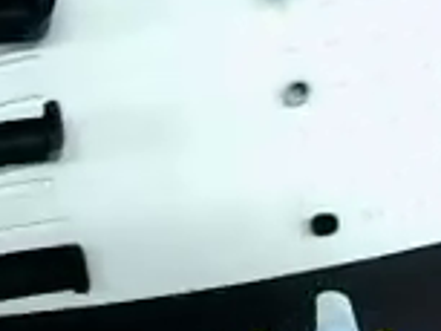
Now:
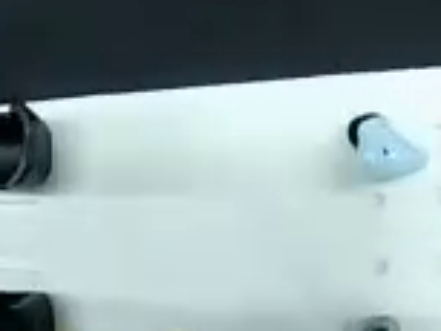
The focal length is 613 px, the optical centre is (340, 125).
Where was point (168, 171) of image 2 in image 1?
[140, 14]
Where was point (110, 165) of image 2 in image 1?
[93, 20]
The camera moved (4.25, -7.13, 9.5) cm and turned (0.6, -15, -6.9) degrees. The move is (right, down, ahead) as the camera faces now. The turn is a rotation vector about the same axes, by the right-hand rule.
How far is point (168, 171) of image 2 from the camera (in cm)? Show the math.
Match in image 1: (140, 14)
Lens distortion: too large to triangulate
Depth ~ 19.4 cm
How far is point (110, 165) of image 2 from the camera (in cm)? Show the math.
Match in image 1: (93, 20)
Lens distortion: too large to triangulate
Depth ~ 19.7 cm
